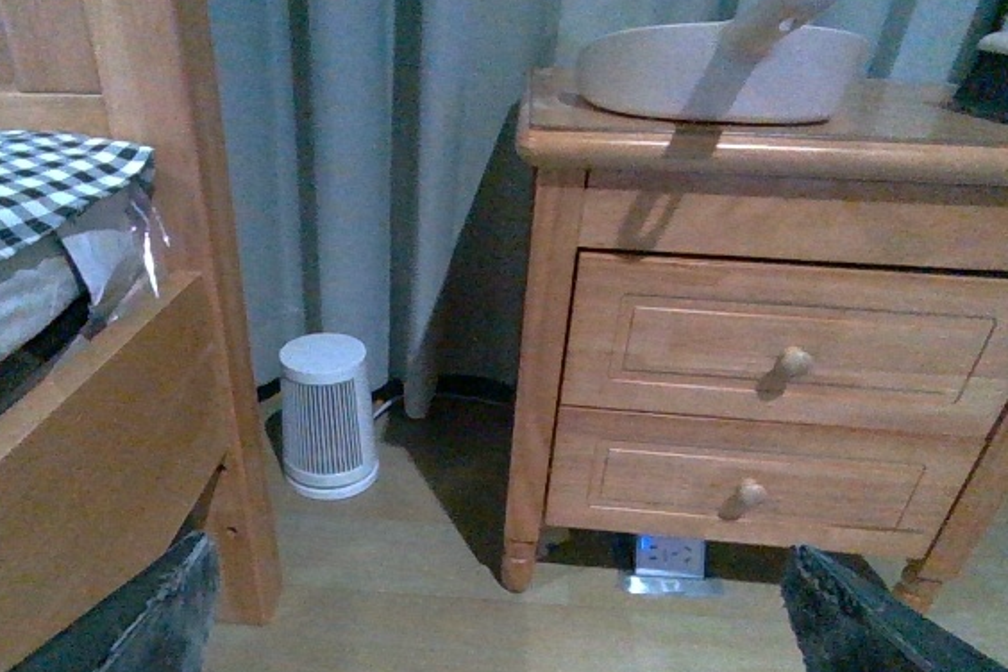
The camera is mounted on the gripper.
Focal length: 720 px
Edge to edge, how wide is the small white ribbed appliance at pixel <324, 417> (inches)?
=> 4.8 inches
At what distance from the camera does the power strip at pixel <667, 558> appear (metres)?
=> 0.815 metres
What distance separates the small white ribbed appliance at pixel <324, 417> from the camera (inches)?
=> 36.1 inches
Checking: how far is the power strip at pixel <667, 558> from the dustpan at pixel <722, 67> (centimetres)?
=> 51.7 centimetres
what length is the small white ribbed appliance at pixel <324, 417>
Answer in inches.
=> 9.0 inches
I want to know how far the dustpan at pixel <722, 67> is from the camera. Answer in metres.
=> 0.517 metres
